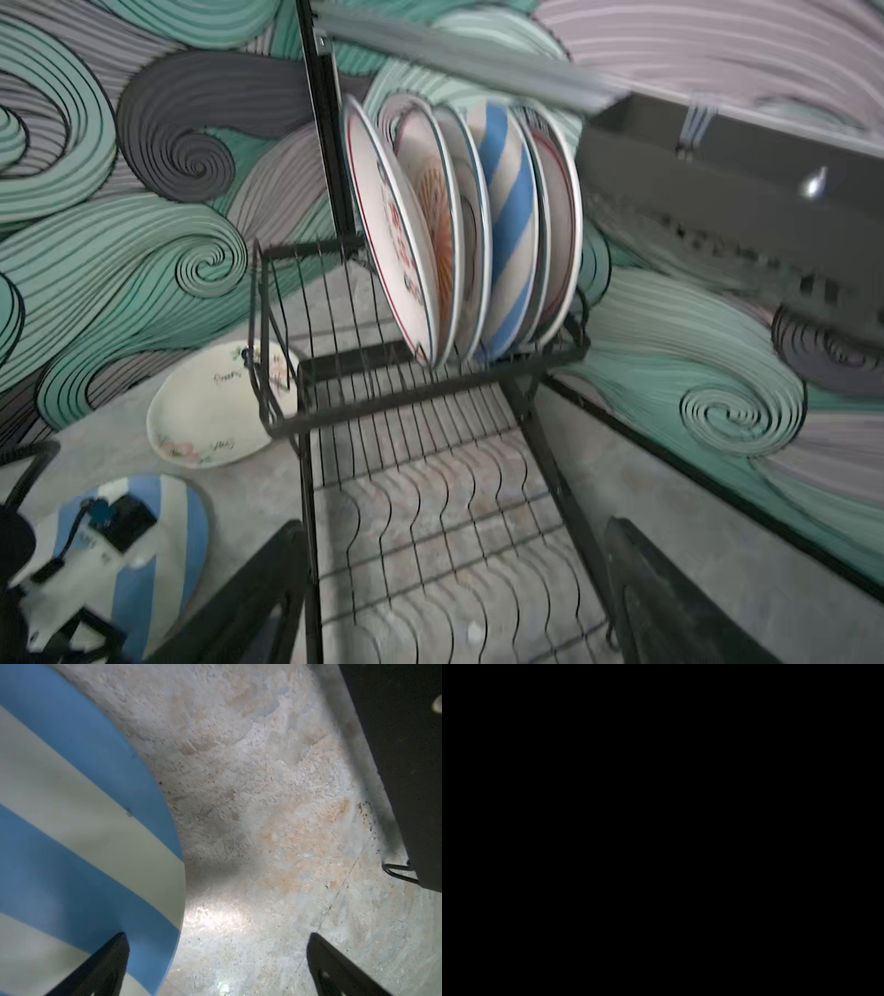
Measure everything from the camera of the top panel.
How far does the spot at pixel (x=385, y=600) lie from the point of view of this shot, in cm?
I'd say 39.6 cm.
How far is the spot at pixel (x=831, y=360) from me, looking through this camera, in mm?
Somewhere near 367 mm.
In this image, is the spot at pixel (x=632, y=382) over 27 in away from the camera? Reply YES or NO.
NO
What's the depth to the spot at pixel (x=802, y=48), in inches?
Close to 10.8 in.
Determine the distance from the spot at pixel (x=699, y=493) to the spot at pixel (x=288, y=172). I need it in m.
Somewhere around 0.779 m.
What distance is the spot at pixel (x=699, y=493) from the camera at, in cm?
The camera is 48.2 cm from the spot at pixel (x=699, y=493).
